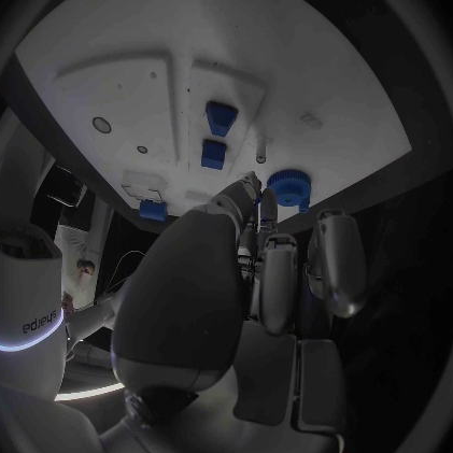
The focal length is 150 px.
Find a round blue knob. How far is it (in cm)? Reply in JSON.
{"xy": [289, 185], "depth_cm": 16.3}
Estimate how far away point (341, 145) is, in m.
0.103
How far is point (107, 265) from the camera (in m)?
1.252
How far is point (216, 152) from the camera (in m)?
0.125
